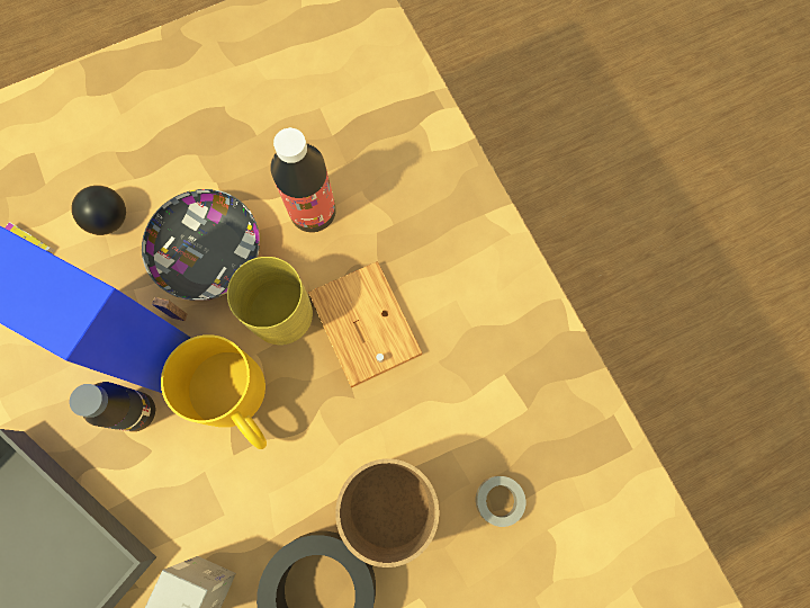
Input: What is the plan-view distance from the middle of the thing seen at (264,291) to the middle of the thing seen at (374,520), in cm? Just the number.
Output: 24
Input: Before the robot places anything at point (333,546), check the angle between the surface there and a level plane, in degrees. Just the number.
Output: 0
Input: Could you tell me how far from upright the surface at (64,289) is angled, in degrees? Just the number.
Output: 90
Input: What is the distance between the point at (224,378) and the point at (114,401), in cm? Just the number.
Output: 12
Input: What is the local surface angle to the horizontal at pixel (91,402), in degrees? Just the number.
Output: 0
